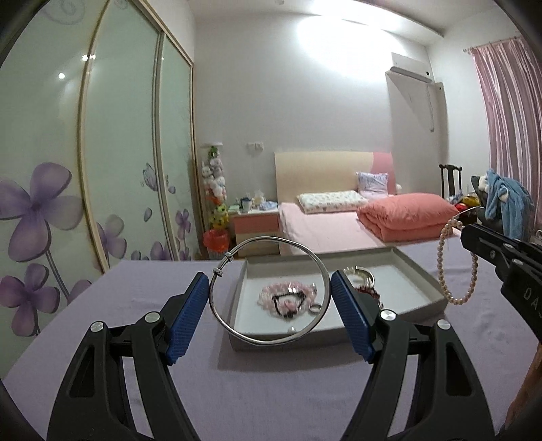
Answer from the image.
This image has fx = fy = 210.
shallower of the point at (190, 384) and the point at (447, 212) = The point at (190, 384).
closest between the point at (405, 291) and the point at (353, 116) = The point at (405, 291).
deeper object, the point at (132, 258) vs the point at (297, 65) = The point at (297, 65).
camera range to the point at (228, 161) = 2180 mm.
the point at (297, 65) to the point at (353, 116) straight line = 878 mm.
